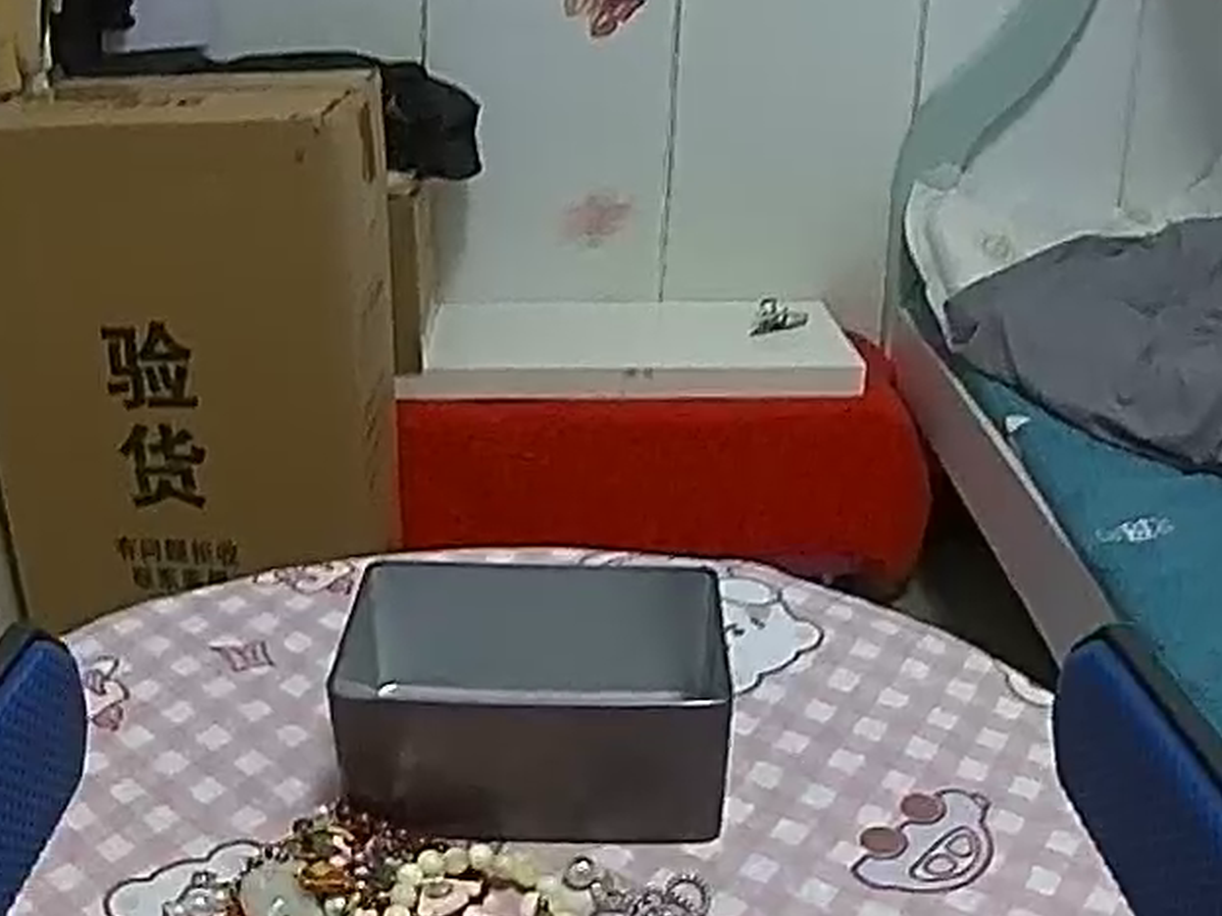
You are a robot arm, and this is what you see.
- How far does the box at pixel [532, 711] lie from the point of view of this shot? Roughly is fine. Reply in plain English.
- In this image, the depth of the box at pixel [532, 711] is roughly 40 centimeters.
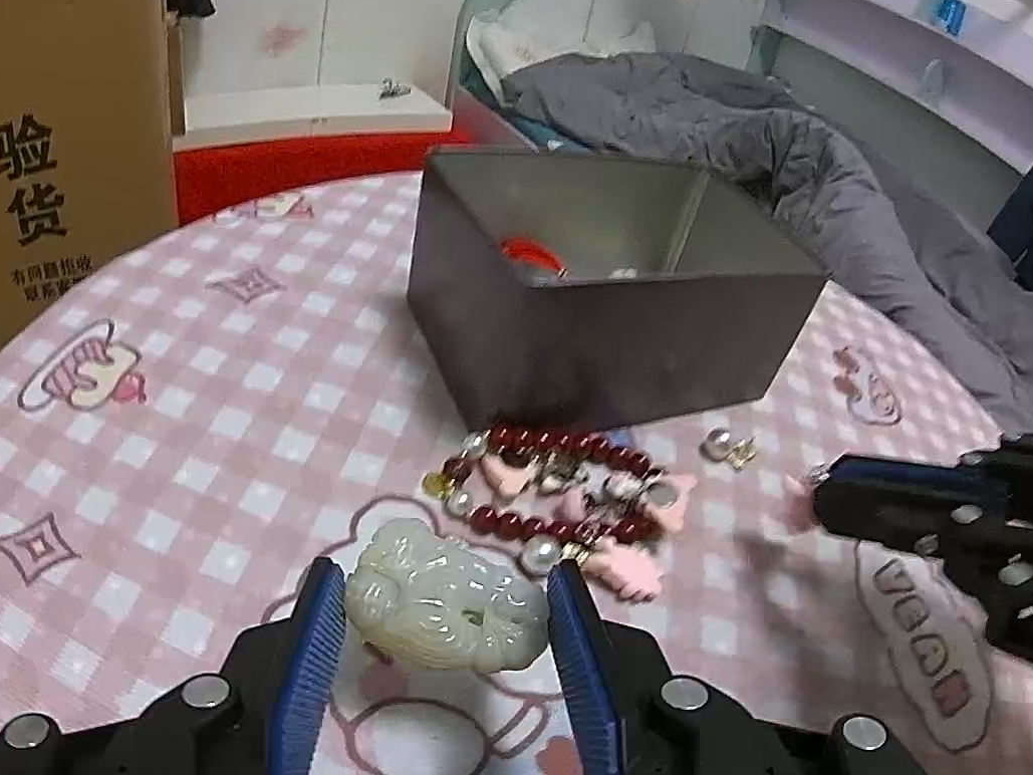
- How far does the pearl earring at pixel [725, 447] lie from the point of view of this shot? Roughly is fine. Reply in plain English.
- In this image, the depth of the pearl earring at pixel [725, 447] is roughly 22 centimeters.
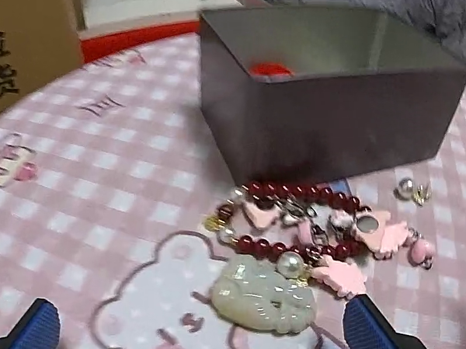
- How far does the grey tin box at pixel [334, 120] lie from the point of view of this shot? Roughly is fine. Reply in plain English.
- In this image, the depth of the grey tin box at pixel [334, 120] is roughly 16 centimeters.
